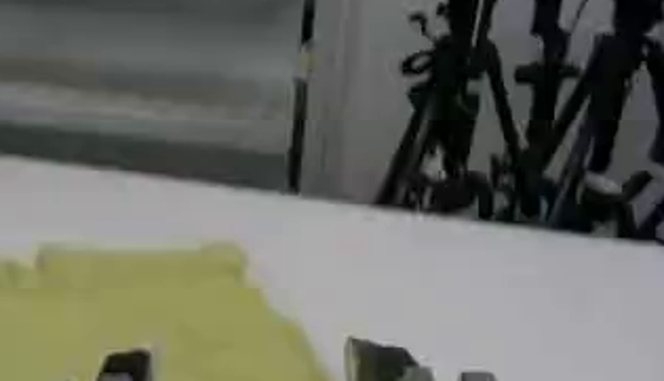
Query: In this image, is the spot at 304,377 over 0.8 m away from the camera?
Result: No.
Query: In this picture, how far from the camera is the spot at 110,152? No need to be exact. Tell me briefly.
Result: Approximately 1.54 m.
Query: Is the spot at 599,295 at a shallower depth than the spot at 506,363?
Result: No.
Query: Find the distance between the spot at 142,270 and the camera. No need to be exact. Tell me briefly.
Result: Maybe 0.48 m.
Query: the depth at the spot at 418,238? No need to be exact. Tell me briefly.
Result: Roughly 0.60 m.
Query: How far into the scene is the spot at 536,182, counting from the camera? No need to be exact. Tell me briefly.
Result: Depth: 1.25 m.
